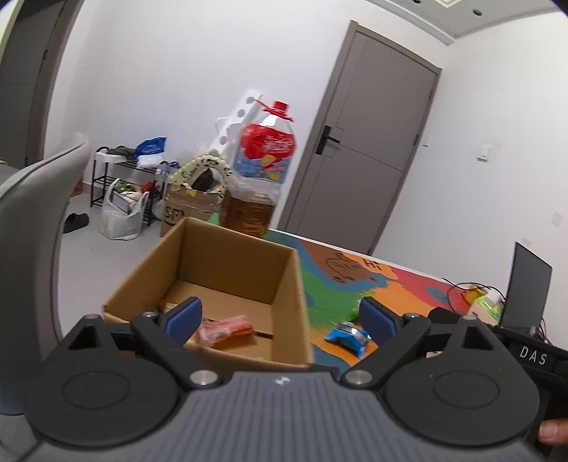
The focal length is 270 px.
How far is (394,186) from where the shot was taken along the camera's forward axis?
201.2 cm

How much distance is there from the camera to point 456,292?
681 millimetres

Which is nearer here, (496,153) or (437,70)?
(496,153)

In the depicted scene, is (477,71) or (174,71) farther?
(174,71)

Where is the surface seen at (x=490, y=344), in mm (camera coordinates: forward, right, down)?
(65, 73, 38)

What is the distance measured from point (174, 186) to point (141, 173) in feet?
1.781

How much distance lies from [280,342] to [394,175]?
6.699 feet

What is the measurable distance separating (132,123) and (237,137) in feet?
2.954

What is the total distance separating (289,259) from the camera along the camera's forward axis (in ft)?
1.118

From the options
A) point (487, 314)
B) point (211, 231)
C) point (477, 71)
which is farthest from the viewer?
point (477, 71)

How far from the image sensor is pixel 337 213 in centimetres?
209.2

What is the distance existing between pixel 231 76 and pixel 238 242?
179.3 centimetres

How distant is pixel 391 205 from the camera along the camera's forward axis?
2065 mm

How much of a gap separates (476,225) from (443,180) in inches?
18.63

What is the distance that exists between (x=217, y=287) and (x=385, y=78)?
2.052 metres

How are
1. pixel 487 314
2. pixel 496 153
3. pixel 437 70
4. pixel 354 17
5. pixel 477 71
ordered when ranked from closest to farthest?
pixel 487 314
pixel 496 153
pixel 477 71
pixel 354 17
pixel 437 70

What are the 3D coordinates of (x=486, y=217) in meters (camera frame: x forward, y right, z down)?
(1.049, 1.046, -0.100)

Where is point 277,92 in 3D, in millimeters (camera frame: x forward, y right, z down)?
(1718, -31, -1047)

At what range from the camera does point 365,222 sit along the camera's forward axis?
6.980 feet

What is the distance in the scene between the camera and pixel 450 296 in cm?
63.2

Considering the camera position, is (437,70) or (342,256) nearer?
(342,256)

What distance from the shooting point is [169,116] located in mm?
1743

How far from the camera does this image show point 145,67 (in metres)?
1.560
